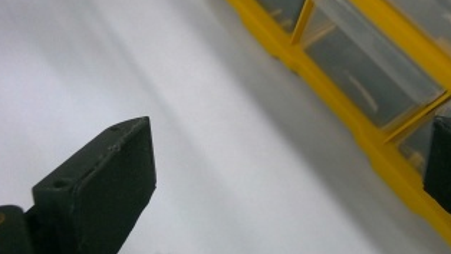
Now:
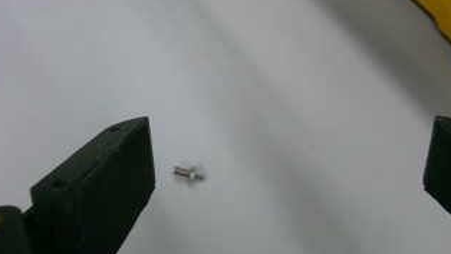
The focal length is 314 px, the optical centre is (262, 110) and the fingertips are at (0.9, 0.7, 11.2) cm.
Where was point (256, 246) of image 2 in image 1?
out of view
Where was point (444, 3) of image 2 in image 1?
[356, 126]
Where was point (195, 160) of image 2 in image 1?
[166, 252]
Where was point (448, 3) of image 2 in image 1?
[359, 126]
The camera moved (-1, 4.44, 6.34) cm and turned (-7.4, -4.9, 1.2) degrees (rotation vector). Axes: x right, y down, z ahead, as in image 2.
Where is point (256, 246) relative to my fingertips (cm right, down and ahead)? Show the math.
Same point in image 1: out of view, so can't triangulate
Depth ≈ 15.6 cm
Right of the camera = (x − centre x) × depth / focal length = (256 − 262) × 15.6 / 314 = -0.3 cm
Down from the camera = (y − centre y) × depth / focal length = (246 − 110) × 15.6 / 314 = 6.8 cm
From the fingertips = (right, down, depth) − fingertips = (-0.3, 6.8, 15.6) − (0.9, 0.7, 11.2) = (-1.2, 6.1, 4.4) cm
Between the fingers? no
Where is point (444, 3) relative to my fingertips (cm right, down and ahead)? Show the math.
Same point in image 1: (356, 126)
Lens distortion: small
Corrected for the turn = (356, 126) rotated by (7.4, 4.9, -1.2) degrees = (386, 83)
Shift in y = 83 − 3 = 80 px
Pixels from centre = 83 − 110 = -27 px
Depth = (focal length × move down − pixels from centre × move ahead) / shift = (314 × 4.44 − (-27) × 6.34) / 80 = (1394.16 − (-171.18)) / 80 = 1565.34 / 80 = 19.6 cm
Right of the camera ≈ 11.6 cm
Down from the camera ≈ -6.7 cm
From the fingertips = (right, down, depth) − fingertips = (11.6, -6.7, 19.6) − (0.9, 0.7, 11.2) = (10.7, -7.4, 8.4) cm
Between the fingers? no
